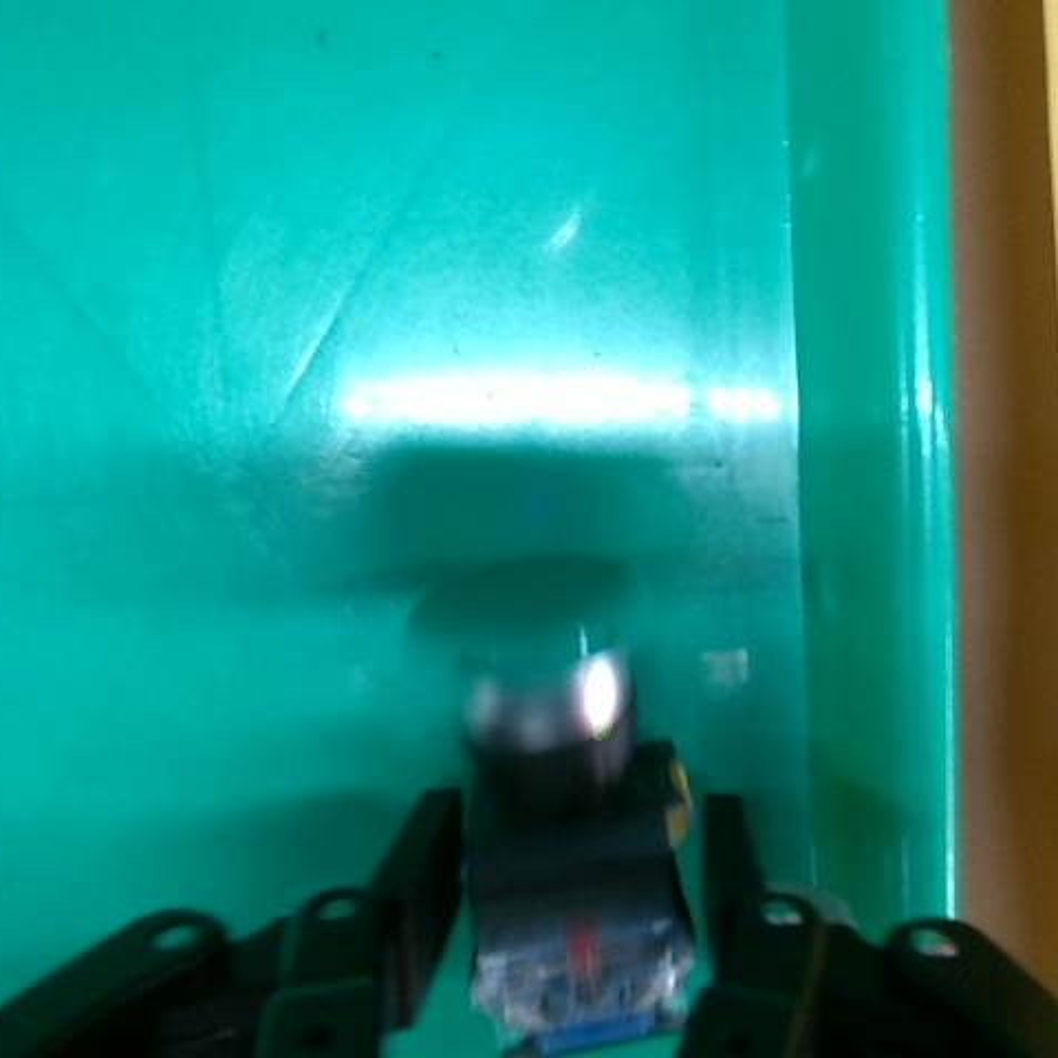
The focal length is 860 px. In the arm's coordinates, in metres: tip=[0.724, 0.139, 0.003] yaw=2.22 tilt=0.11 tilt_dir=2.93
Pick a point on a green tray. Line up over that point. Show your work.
Green tray: pixel (336, 303)
Spot straight below the gripper: (586, 843)
Error right in the image ≈ -0.045 m
Error up in the image ≈ 0.102 m
Image right, in the arm's axes = (cos(yaw), sin(yaw)) = (cos(2.22), sin(2.22)) = (-0.605, 0.797)
Image up, in the arm's axes = (-sin(yaw), cos(yaw)) = (-0.797, -0.605)
Move = error right × image right + error up × image up = -0.045 × (-0.605, 0.797) + 0.102 × (-0.797, -0.605) = (-0.054, -0.098) m
New position = tip + move = (0.724, 0.139) + (-0.054, -0.098) = (0.670, 0.041) m
Distance to move = √((-0.054)² + (-0.098)²) = 0.112 m
Lined up to begin with (within 0.02 m)? 0.112 ≥ 0.02, so no
